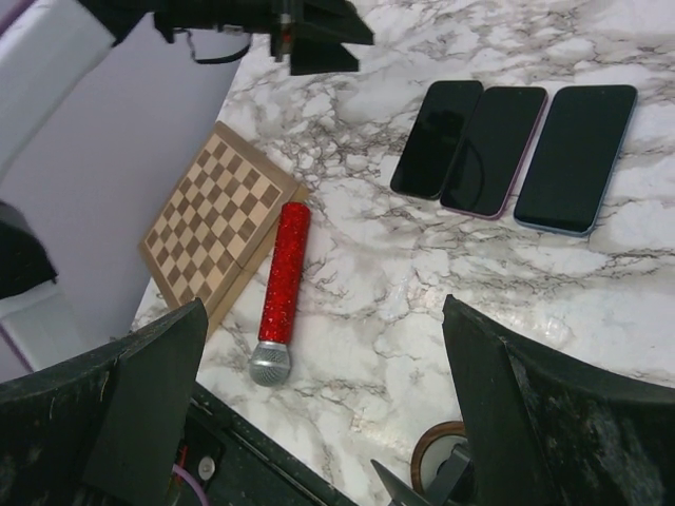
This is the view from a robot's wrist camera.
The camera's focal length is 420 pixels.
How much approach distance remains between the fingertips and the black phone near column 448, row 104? 364 millimetres
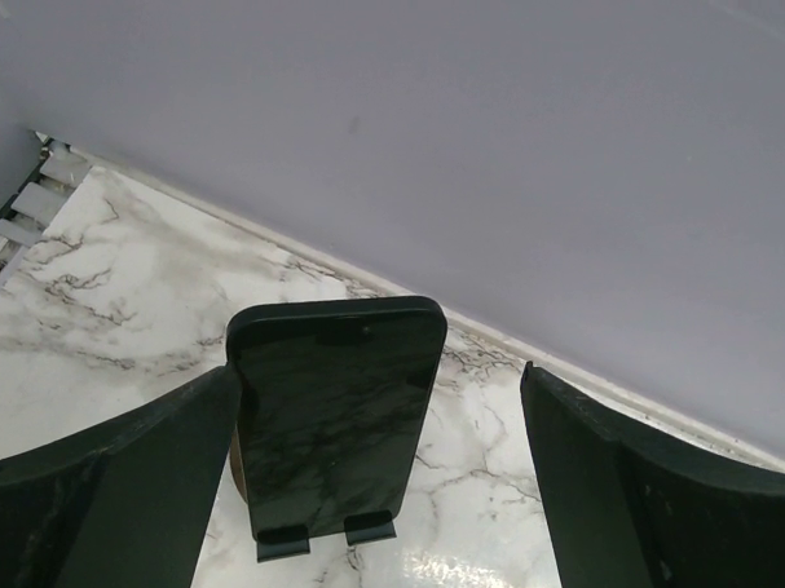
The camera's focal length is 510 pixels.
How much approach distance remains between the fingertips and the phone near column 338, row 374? 13 millimetres
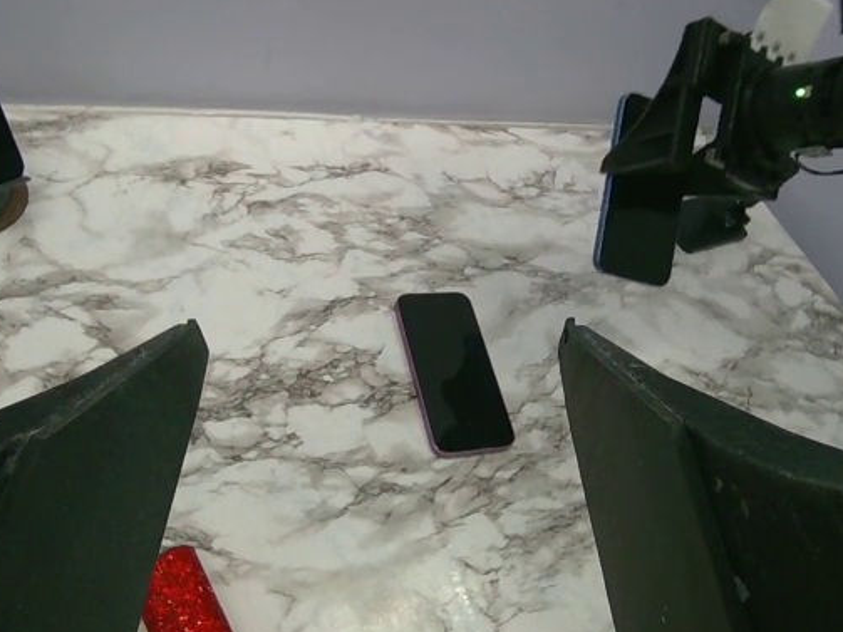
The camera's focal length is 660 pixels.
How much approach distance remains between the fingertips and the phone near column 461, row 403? 167 millimetres
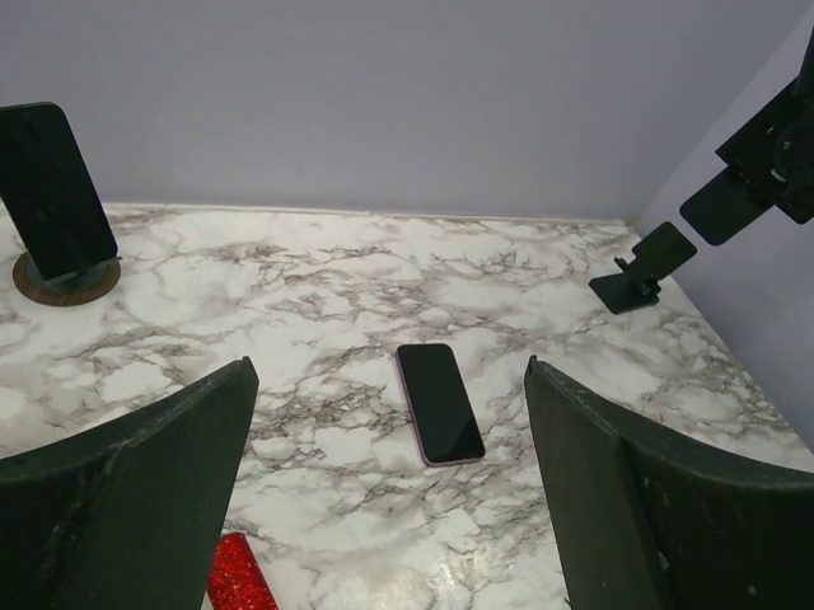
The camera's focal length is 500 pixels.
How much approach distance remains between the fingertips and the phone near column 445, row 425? 166 millimetres
